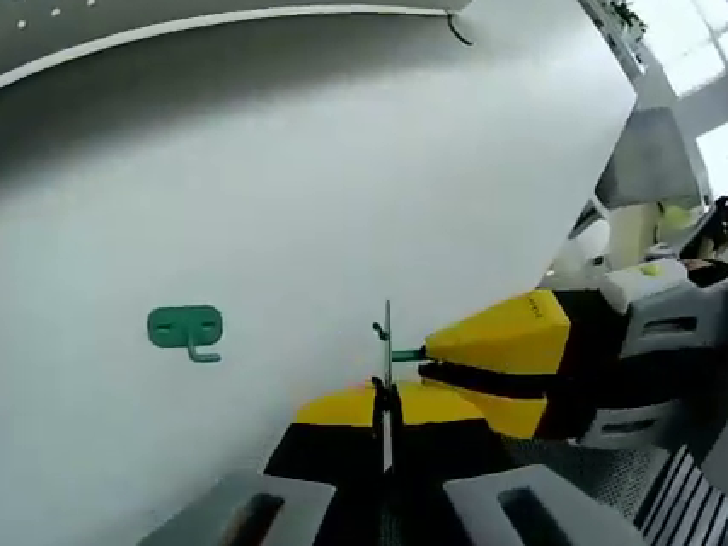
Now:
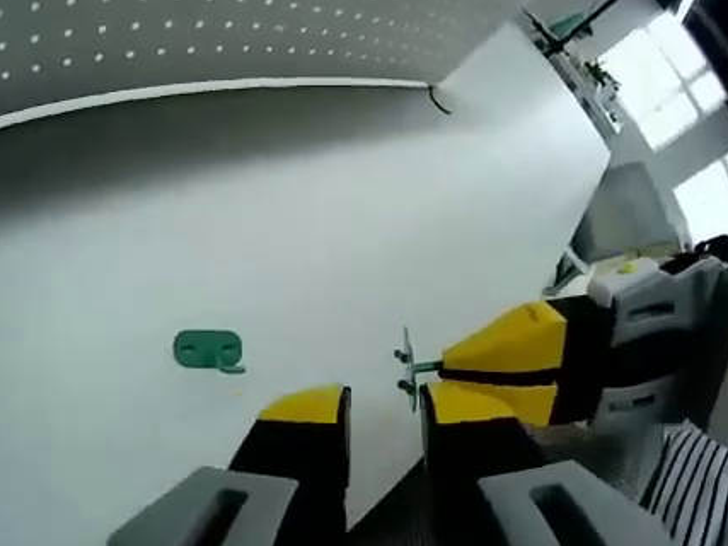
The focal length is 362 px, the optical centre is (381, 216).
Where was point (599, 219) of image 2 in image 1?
[622, 162]
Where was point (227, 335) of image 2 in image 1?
[207, 310]
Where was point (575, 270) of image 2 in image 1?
[595, 213]
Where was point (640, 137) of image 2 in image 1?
[665, 82]
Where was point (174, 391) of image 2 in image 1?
[150, 376]
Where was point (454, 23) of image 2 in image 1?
out of view
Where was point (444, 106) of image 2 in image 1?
[464, 36]
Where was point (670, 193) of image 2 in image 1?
[693, 143]
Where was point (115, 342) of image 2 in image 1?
[89, 327]
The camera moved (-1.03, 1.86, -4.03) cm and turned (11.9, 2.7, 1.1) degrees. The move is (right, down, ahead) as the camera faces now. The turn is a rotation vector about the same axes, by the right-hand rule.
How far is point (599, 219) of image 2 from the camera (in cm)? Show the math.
Same point in image 1: (622, 162)
Lens distortion: too large to triangulate
Depth by eye ≈ 114.4 cm
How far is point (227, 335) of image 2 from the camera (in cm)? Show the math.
Same point in image 1: (207, 310)
Lens distortion: too large to triangulate
Depth by eye ≈ 20.1 cm
